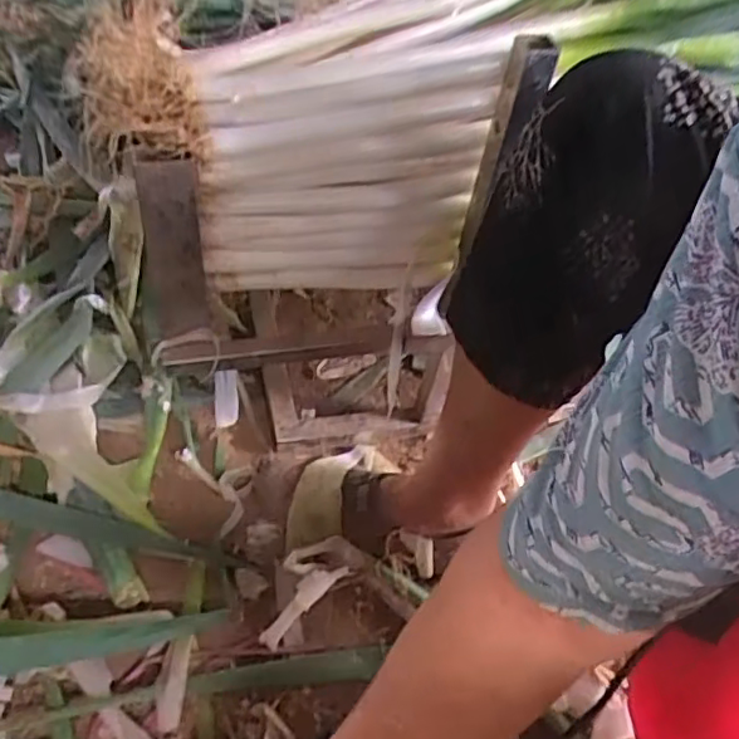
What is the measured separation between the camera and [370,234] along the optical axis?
593mm

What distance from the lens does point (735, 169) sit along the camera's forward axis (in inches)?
8.19

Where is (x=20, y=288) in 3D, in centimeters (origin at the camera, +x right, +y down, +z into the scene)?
(-41.1, -9.5, 83.0)

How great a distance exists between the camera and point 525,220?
0.447 m

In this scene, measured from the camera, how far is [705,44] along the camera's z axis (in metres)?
0.492

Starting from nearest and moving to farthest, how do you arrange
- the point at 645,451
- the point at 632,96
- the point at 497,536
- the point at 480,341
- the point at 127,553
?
the point at 645,451 → the point at 497,536 → the point at 632,96 → the point at 480,341 → the point at 127,553

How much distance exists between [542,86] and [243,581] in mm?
484

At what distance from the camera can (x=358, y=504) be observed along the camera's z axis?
0.646m

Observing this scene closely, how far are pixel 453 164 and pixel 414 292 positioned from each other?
0.418 feet

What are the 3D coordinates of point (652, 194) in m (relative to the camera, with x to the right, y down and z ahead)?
(0.162, -0.100, 0.402)

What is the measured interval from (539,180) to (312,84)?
7.52 inches

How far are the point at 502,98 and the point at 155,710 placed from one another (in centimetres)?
53.6

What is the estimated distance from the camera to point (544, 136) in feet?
1.367

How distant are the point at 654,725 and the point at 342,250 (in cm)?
47.1

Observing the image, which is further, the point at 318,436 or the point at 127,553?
the point at 318,436

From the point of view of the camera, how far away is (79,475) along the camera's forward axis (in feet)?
2.201

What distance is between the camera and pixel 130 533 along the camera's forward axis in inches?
25.81

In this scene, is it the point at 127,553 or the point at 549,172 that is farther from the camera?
the point at 127,553

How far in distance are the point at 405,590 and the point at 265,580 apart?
5.09 inches

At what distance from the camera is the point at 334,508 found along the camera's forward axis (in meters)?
0.658

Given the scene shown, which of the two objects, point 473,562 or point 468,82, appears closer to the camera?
point 473,562

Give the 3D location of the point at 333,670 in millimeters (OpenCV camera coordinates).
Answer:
(-30, 256, 598)

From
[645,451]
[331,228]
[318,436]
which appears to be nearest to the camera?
[645,451]
